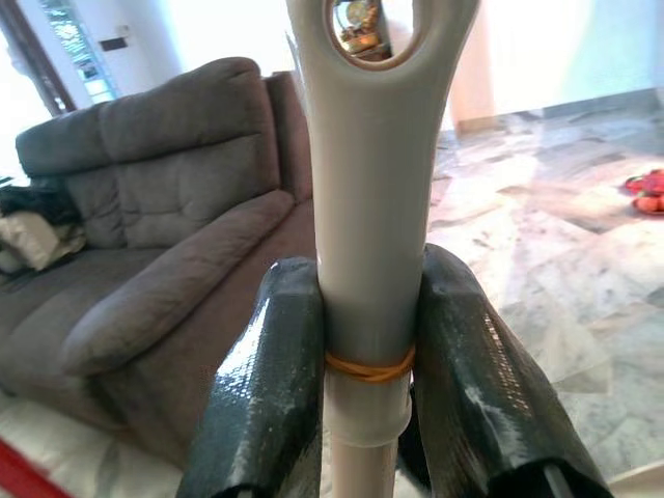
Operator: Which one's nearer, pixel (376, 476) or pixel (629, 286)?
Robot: Pixel (376, 476).
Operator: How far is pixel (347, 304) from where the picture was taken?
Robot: About 78 mm.
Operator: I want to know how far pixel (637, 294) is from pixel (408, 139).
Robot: About 1418 mm.
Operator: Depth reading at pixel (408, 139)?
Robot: About 65 mm.
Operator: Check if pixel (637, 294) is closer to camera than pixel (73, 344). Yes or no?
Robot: No.
